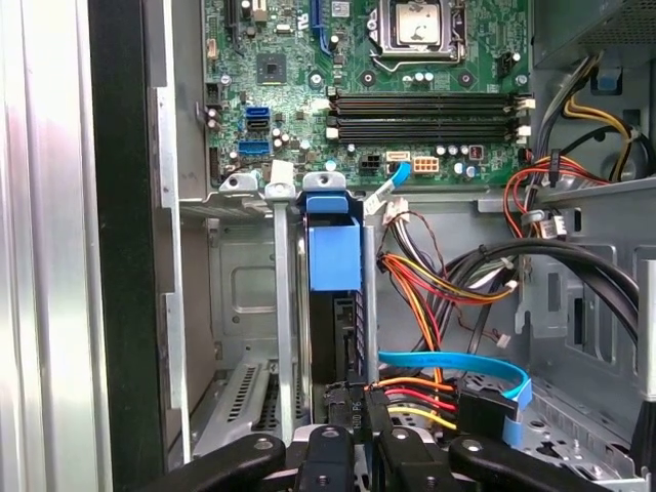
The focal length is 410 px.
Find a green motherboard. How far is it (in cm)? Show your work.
Pixel: (354, 87)
Endpoints: (206, 94), (522, 94)
Apparent size = 522 − 206 = 316 px
Real size ≈ 23.6 cm
Distance = focal length × real size / apparent size = 410 × 23.6 / 316 = 30.6 cm
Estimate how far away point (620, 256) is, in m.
0.228
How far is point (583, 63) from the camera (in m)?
0.303
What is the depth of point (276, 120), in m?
0.301
